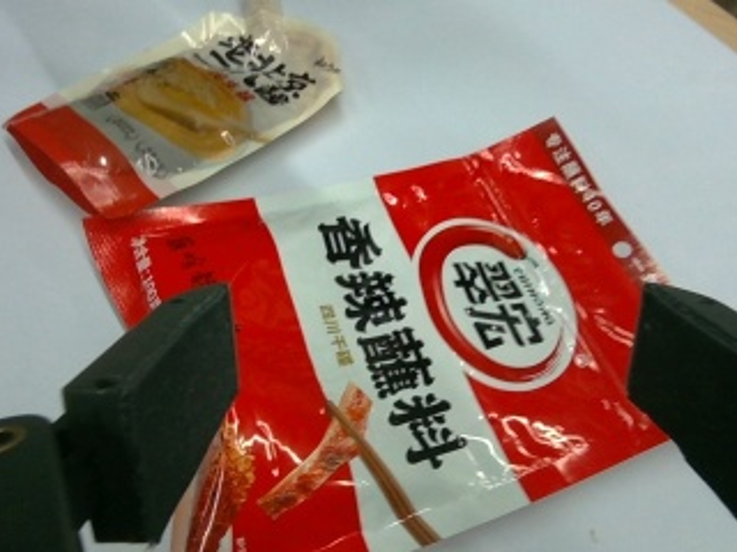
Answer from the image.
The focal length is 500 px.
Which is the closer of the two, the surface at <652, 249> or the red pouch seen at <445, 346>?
the red pouch seen at <445, 346>

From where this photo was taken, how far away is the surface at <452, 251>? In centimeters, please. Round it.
22 centimeters

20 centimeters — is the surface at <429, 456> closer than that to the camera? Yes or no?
yes

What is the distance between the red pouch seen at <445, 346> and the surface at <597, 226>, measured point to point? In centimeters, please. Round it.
10 centimeters

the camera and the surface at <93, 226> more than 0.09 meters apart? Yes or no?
yes

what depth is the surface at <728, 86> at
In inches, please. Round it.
13 inches

